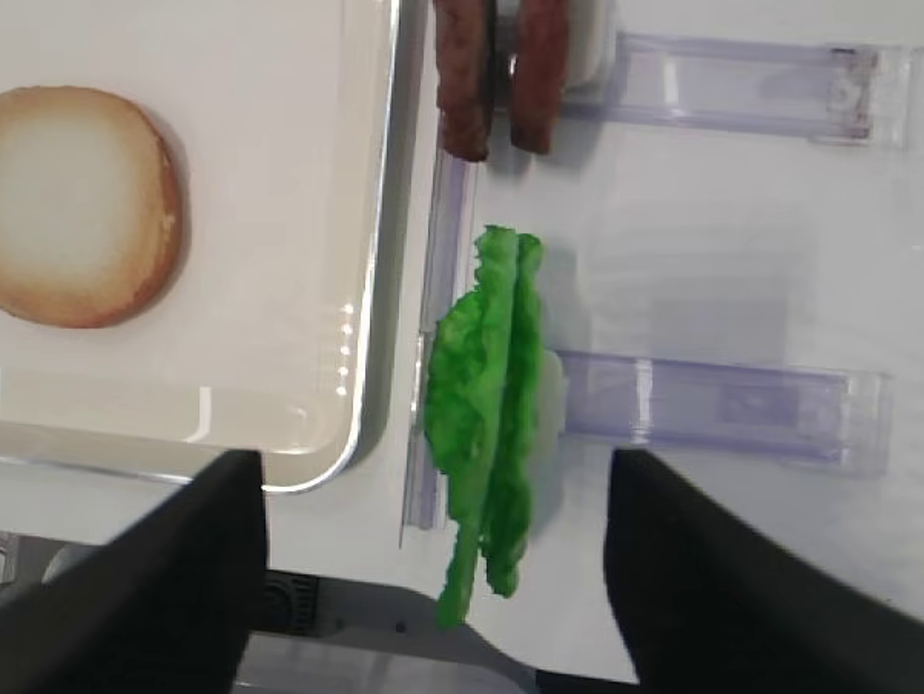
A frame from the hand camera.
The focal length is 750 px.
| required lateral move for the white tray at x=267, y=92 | left |
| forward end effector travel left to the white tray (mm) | 221 |
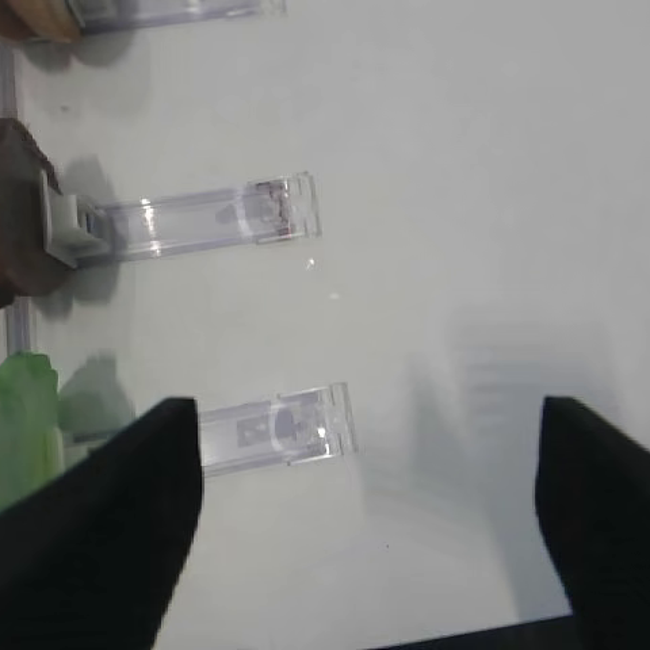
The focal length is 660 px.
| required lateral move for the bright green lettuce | left |
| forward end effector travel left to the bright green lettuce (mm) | 133 |
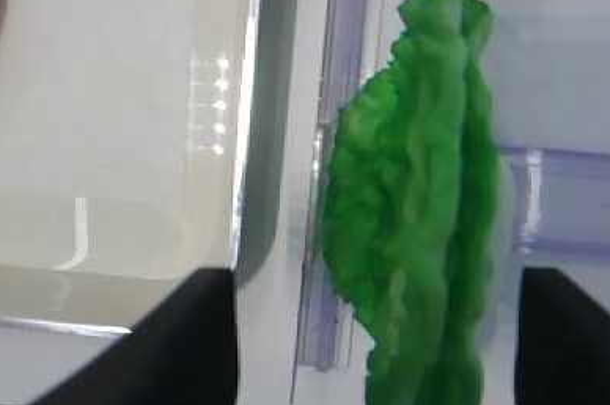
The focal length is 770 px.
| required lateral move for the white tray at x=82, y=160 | left |
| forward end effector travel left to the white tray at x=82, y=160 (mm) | 122 |
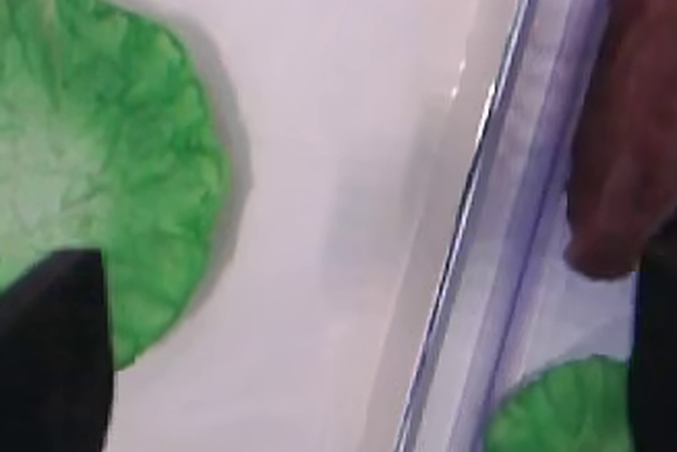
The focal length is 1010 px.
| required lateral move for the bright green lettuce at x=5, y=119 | left |
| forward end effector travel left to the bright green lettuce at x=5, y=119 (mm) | 169 |
